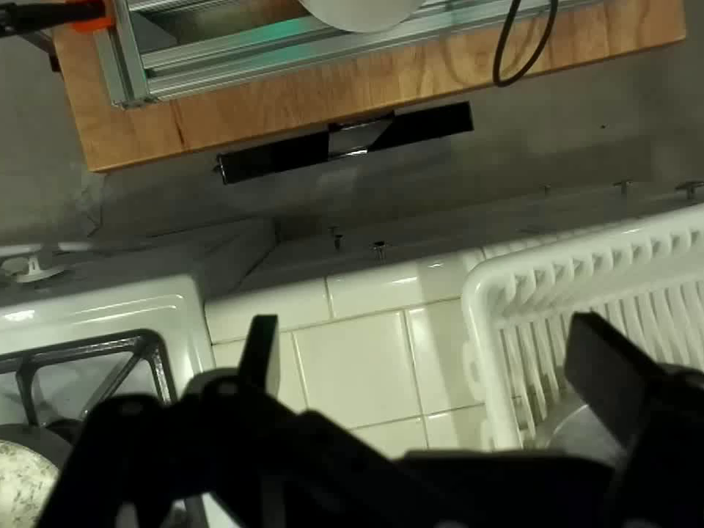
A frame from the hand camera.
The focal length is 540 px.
Need to know the nearer one: the spot at pixel (488, 67) or the spot at pixel (417, 156).
The spot at pixel (488, 67).
Need to know the nearer one: the spot at pixel (152, 70) or the spot at pixel (575, 180).
The spot at pixel (152, 70).
Need to know the nearer one: the spot at pixel (27, 218) or the spot at pixel (374, 405).
The spot at pixel (374, 405).
Estimate depth: the spot at pixel (179, 23).
Roughly 55.7 cm.
what is distance between the spot at pixel (488, 67) and the spot at pixel (152, 70)
Roughly 33.3 cm.
